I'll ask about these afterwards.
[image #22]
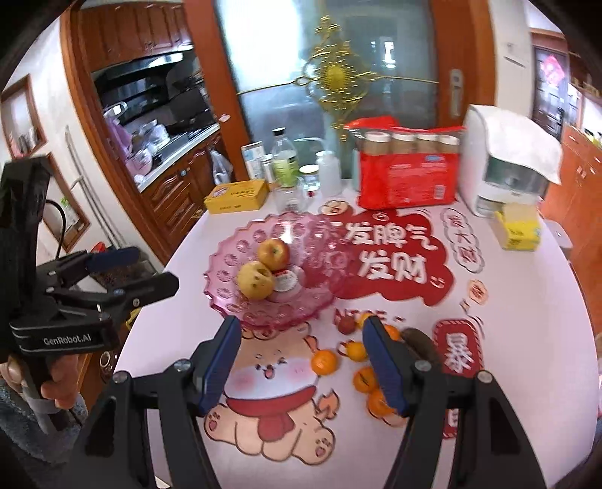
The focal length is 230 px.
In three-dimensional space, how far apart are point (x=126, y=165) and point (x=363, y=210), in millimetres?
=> 1188mm
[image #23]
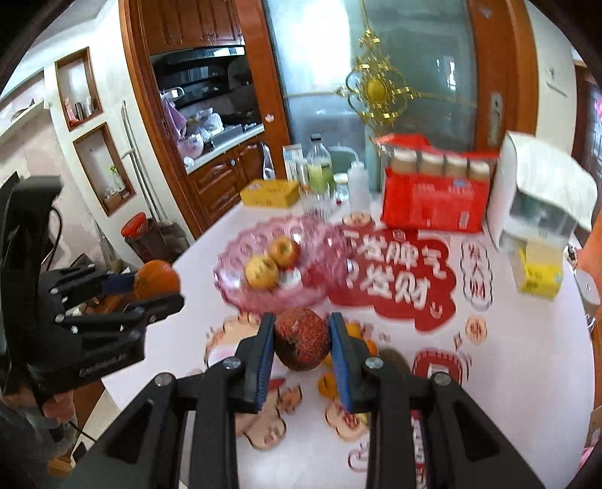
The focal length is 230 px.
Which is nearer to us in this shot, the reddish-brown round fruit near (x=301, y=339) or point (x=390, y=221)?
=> the reddish-brown round fruit near (x=301, y=339)
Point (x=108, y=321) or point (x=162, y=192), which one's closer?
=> point (x=108, y=321)
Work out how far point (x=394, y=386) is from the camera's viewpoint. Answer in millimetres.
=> 62mm
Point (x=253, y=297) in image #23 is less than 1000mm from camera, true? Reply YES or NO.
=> YES
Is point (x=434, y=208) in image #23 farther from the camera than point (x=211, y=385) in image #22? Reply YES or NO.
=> YES
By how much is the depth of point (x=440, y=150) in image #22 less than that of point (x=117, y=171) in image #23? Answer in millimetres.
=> 719mm
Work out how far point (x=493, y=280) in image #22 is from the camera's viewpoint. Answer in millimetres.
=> 358mm
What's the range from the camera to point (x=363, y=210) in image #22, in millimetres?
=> 569mm
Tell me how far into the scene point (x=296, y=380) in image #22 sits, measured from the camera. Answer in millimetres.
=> 320mm
